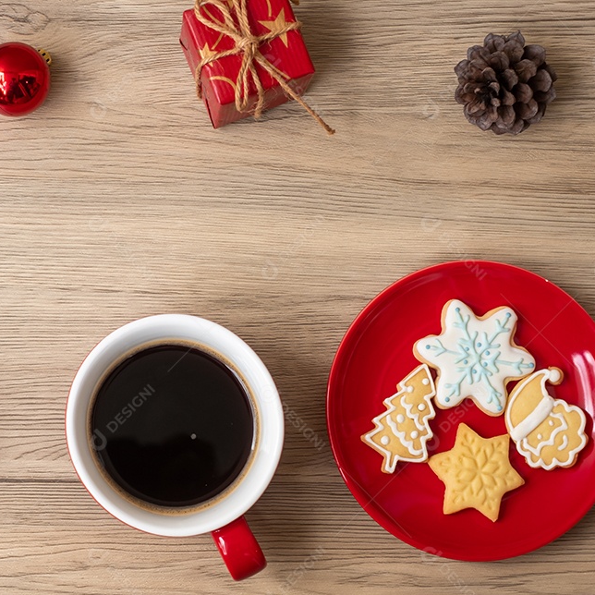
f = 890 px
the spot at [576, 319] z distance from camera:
45 cm.
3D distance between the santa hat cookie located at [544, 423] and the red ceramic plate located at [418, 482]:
7 cm.
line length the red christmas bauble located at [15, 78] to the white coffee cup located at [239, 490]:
23 cm.
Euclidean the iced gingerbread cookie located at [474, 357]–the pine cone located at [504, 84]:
14 cm.
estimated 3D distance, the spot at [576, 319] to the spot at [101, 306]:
24 cm.
